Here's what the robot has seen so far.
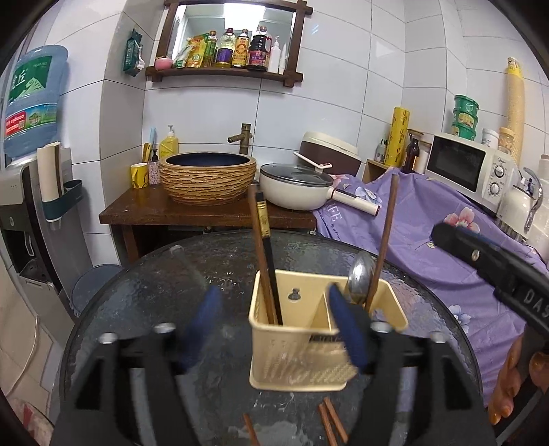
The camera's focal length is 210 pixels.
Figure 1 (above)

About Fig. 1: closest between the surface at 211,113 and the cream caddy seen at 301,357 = cream caddy seen at 301,357
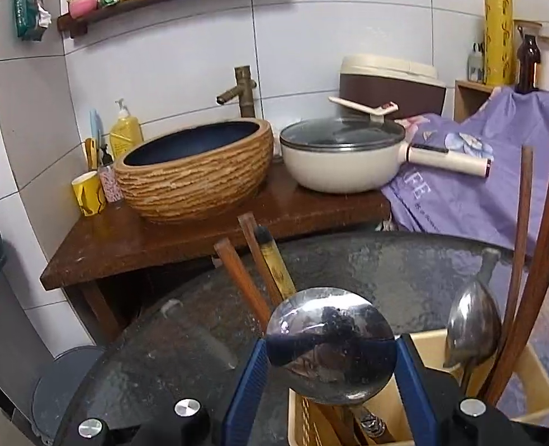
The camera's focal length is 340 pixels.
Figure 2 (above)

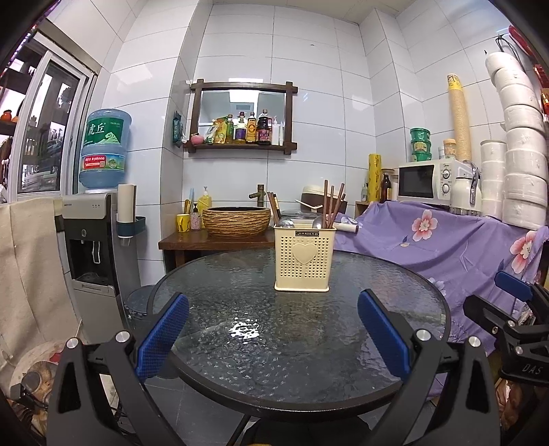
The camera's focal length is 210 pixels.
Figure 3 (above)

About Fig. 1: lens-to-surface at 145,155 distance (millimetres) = 842
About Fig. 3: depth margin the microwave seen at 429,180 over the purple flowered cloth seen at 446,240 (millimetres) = 220
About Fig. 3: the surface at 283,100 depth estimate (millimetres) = 1348
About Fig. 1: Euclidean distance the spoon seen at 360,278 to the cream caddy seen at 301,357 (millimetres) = 98
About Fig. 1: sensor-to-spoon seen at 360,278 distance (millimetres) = 201
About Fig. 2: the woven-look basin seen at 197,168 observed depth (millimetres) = 637
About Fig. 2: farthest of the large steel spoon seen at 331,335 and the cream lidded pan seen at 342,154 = cream lidded pan
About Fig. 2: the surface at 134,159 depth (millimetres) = 811
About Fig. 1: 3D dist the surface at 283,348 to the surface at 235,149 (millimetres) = 1011
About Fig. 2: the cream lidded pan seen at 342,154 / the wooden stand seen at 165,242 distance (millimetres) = 390
